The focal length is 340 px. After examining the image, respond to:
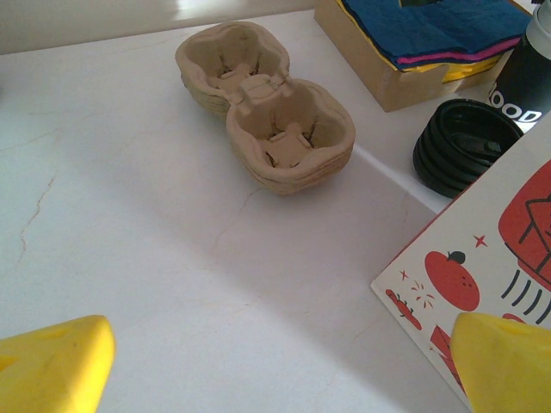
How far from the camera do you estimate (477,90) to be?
425mm

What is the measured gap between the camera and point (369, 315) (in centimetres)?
29.1

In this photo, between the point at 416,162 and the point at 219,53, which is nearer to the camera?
the point at 416,162

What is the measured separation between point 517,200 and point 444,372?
186 mm

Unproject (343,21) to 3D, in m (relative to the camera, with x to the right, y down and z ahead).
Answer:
(0.085, -0.230, 0.419)

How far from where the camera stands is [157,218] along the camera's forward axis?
0.333m

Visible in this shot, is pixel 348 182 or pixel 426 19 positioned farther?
pixel 426 19

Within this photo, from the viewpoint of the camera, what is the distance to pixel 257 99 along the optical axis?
321mm

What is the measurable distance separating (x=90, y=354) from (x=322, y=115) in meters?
0.281

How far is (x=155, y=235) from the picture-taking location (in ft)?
1.065

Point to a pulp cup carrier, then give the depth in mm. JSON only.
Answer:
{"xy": [265, 105], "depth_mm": 324}

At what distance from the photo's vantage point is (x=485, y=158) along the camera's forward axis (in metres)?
0.314

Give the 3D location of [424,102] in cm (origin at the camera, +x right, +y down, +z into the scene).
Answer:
(18.3, -12.7, 41.6)

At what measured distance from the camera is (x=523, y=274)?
0.149 metres

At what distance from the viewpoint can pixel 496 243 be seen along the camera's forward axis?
155mm

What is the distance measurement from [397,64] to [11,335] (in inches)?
17.03

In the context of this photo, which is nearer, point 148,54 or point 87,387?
point 87,387

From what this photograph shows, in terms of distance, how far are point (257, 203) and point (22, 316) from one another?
0.227 metres
